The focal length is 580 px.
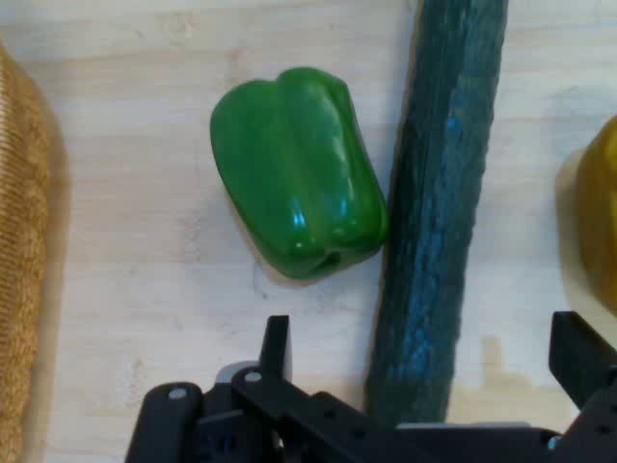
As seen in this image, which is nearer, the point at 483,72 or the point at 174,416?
the point at 174,416

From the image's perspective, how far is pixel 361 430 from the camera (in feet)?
0.339

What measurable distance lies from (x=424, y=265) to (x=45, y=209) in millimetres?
187

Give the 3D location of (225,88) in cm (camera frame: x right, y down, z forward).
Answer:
(-4.6, -7.8, 32.0)

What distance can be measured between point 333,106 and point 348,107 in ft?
0.033

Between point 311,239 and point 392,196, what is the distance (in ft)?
0.189

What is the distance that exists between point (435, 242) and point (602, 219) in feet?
0.212

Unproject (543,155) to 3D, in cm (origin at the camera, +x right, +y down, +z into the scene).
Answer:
(11.2, -3.6, 28.2)

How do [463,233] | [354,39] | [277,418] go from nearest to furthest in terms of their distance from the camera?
[277,418] → [463,233] → [354,39]

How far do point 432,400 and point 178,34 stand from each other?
0.238m

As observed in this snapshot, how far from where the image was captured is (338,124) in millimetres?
242

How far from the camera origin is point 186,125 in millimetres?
319

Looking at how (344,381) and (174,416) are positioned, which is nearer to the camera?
(174,416)

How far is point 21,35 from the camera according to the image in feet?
1.154

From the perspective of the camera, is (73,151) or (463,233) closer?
(463,233)

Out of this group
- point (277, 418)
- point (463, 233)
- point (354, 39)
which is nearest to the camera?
point (277, 418)

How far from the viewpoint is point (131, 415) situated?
0.292 metres

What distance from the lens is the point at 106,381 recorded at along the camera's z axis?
0.981ft

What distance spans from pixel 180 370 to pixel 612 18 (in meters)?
0.277

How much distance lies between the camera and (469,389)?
0.266m

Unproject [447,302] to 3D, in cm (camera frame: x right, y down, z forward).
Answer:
(5.9, 3.0, 24.8)

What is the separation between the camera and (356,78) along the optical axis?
12.09 inches

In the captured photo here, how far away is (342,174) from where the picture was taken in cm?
23.9
